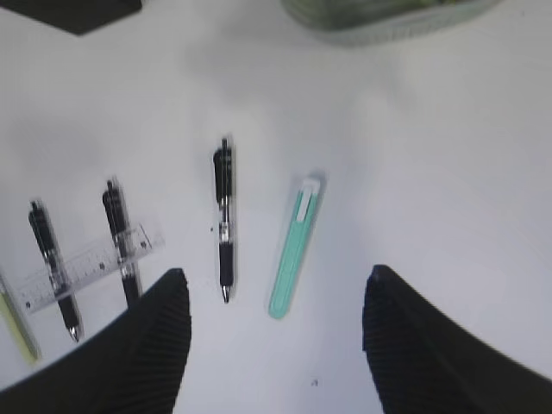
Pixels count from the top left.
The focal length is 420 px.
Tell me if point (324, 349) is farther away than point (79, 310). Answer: No.
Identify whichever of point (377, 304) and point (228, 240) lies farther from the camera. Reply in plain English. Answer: Point (228, 240) is further away.
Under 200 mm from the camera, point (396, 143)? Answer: No.
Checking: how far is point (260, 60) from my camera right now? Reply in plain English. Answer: It's 354 mm away.
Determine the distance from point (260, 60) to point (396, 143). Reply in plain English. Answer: Best guess: 131 mm.
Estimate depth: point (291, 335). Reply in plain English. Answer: Roughly 364 mm from the viewpoint.
